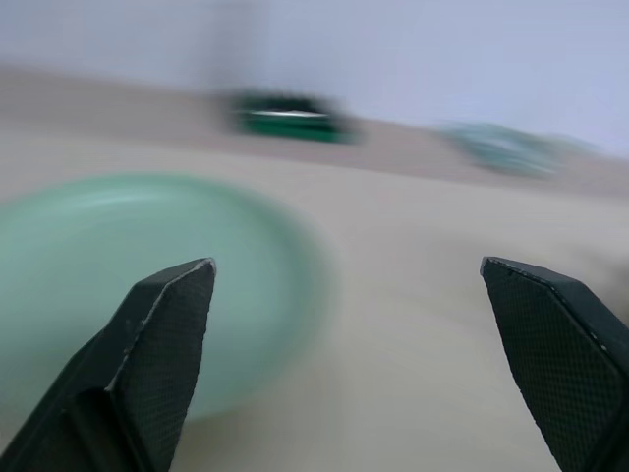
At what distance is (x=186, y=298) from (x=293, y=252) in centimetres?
17.4

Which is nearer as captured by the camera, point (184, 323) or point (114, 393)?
point (114, 393)

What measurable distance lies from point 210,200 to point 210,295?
20.2 centimetres

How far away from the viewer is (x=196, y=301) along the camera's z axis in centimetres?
8.7

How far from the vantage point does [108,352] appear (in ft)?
0.197

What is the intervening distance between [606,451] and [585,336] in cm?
1.8

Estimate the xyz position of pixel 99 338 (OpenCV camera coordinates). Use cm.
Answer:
(-3.5, 1.6, 6.3)

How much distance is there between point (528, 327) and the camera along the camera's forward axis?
81 mm

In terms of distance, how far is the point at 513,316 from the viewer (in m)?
0.087

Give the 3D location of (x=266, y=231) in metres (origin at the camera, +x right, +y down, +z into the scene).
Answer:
(-0.033, -0.004, 0.270)

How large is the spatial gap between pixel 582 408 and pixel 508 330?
0.085 ft

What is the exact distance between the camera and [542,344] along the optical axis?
0.076 m

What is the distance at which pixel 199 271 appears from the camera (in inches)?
3.53

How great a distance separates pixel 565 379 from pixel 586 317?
0.47 inches

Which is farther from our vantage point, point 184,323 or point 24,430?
point 184,323

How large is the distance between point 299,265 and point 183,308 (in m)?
0.167

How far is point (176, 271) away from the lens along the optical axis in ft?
0.276

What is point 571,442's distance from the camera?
0.067 meters

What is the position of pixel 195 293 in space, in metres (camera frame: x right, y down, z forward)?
(-0.027, 0.012, 0.087)

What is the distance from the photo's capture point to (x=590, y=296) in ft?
0.235
